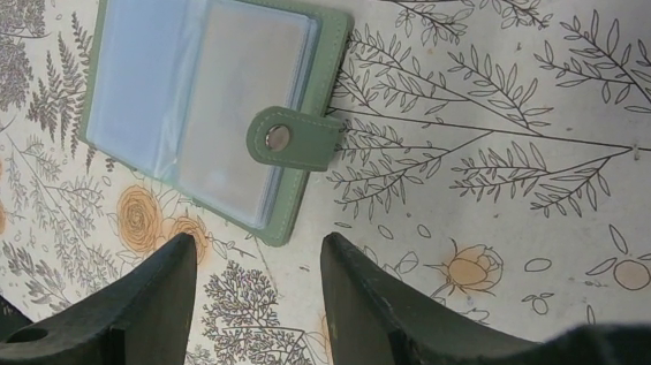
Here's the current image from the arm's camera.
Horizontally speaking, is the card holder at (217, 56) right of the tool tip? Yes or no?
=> No.
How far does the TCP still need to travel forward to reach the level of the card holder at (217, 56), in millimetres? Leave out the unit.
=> 109
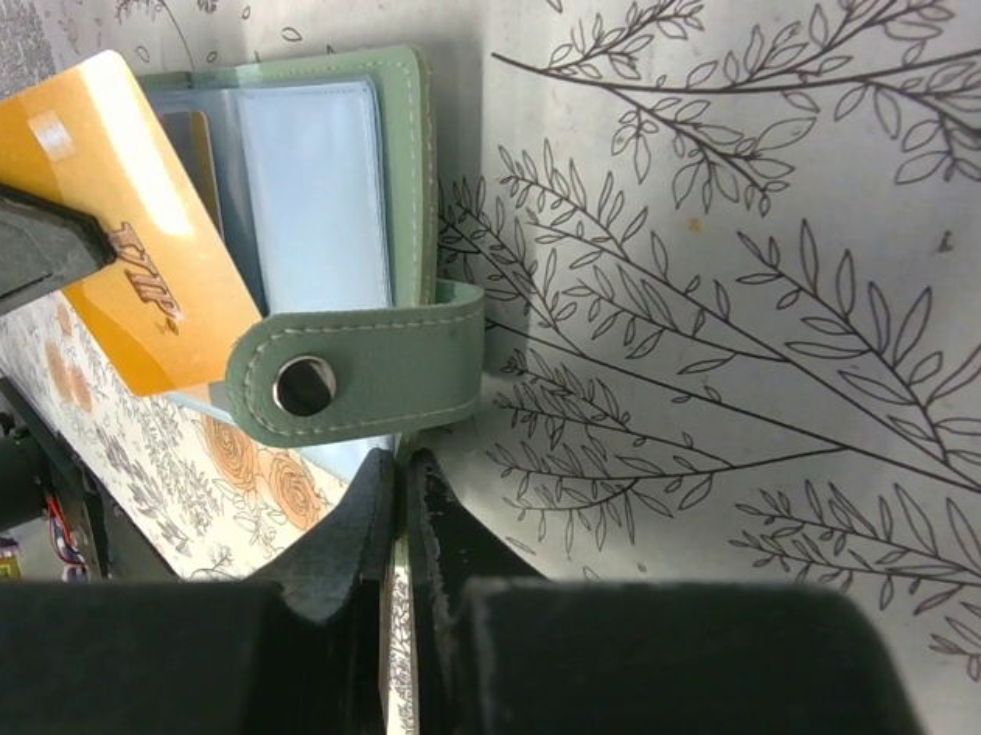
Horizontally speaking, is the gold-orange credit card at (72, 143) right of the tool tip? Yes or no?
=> No.
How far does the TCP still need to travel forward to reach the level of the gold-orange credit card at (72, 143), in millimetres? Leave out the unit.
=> 64
